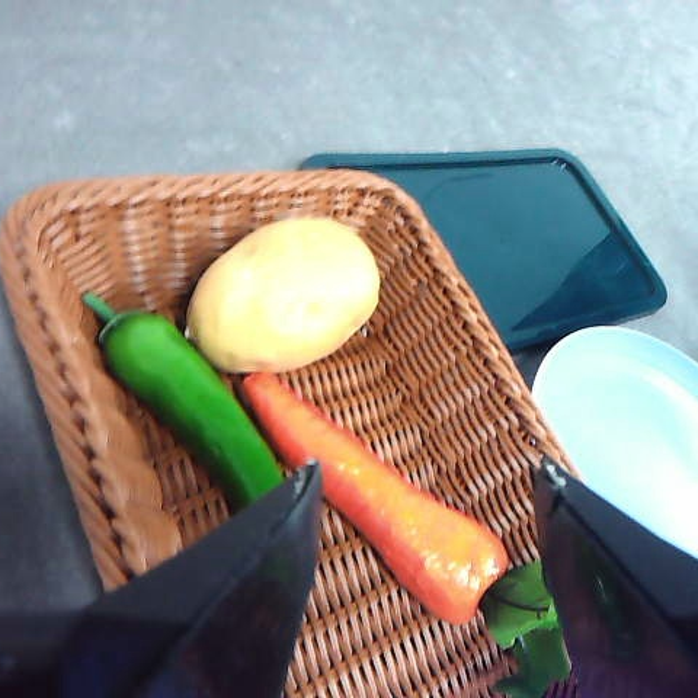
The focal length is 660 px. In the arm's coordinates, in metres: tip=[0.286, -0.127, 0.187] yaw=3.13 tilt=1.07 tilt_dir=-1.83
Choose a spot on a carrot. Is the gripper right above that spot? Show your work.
Carrot: pixel (381, 499)
Where the gripper would land: (244, 672)
Error right in the image ~ 0.036 m
Error up in the image ~ 0.059 m
Image right, in the arm's axes = (cos(yaw), sin(yaw)) = (cos(3.13), sin(3.13)) = (-1.000, 0.012)
Image up, in the arm's axes = (-sin(yaw), cos(yaw)) = (-0.012, -1.000)
Move = error right * image right + error up * image up = 0.036 * (-1.000, 0.012) + 0.059 * (-0.012, -1.000) = (-0.037, -0.059) m
New position = tip + move = (0.286, -0.127) + (-0.037, -0.059) = (0.249, -0.186) m
Distance to move = sqrt((-0.037)**2 + (-0.059)**2) = 0.070 m
Lined up (within 0.02 m)? 0.070 >= 0.02, so no
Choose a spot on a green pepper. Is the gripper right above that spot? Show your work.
Green pepper: pixel (185, 396)
Where the gripper would land: (244, 672)
Error right in the image ~ -0.049 m
Error up in the image ~ 0.087 m
Image right, in the arm's axes = (cos(yaw), sin(yaw)) = (cos(3.13), sin(3.13)) = (-1.000, 0.012)
Image up, in the arm's axes = (-sin(yaw), cos(yaw)) = (-0.012, -1.000)
Move = error right * image right + error up * image up = -0.049 * (-1.000, 0.012) + 0.087 * (-0.012, -1.000) = (0.048, -0.088) m
New position = tip + move = (0.286, -0.127) + (0.048, -0.088) = (0.334, -0.215) m
Distance to move = sqrt(0.048**2 + (-0.088)**2) = 0.100 m
Lined up (within 0.02 m)? 0.100 >= 0.02, so no
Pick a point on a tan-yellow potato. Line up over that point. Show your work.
Tan-yellow potato: pixel (285, 295)
Where the gripper would land: (244, 672)
Error right in the image ~ -0.021 m (as if seen from straight overhead; perspective puts the point's pixel right of the landing spot)
Error up in the image ~ 0.129 m
Image right, in the arm's axes = (cos(yaw), sin(yaw)) = (cos(3.13), sin(3.13)) = (-1.000, 0.012)
Image up, in the arm's axes = (-sin(yaw), cos(yaw)) = (-0.012, -1.000)
Move = error right * image right + error up * image up = -0.021 * (-1.000, 0.012) + 0.129 * (-0.012, -1.000) = (0.019, -0.129) m
New position = tip + move = (0.286, -0.127) + (0.019, -0.129) = (0.305, -0.256) m
Distance to move = sqrt(0.019**2 + (-0.129)**2) = 0.130 m
Lined up before the move (within 0.02 m)? 0.130 >= 0.02, so no
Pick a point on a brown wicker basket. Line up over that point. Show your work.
Brown wicker basket: pixel (434, 293)
Where the gripper would land: (244, 672)
Error right in the image ~ 0.055 m
Error up in the image ~ 0.173 m
Image right, in the arm's axes = (cos(yaw), sin(yaw)) = (cos(3.13), sin(3.13)) = (-1.000, 0.012)
Image up, in the arm's axes = (-sin(yaw), cos(yaw)) = (-0.012, -1.000)
Move = error right * image right + error up * image up = 0.055 * (-1.000, 0.012) + 0.173 * (-0.012, -1.000) = (-0.057, -0.172) m
New position = tip + move = (0.286, -0.127) + (-0.057, -0.172) = (0.229, -0.299) m
Distance to move = sqrt((-0.057)**2 + (-0.172)**2) = 0.181 m
Lined up before the move (within 0.02 m)? 0.181 >= 0.02, so no
